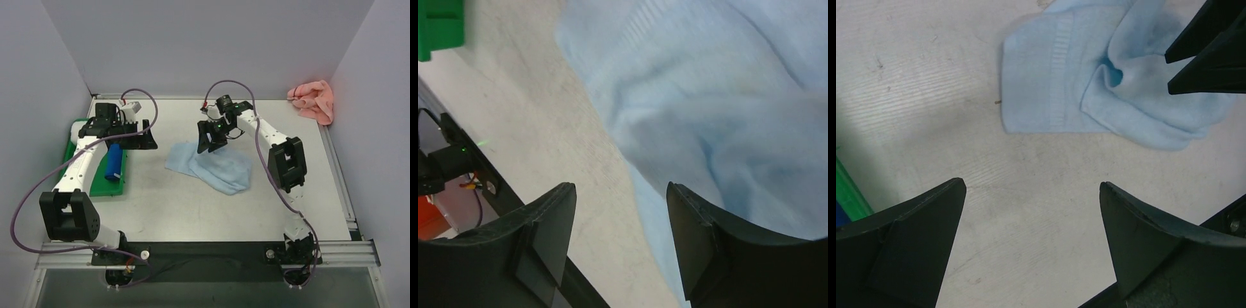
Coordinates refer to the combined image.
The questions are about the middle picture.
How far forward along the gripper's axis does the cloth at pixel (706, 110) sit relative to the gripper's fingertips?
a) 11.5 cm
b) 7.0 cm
b
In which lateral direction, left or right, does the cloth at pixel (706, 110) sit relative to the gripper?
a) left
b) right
b
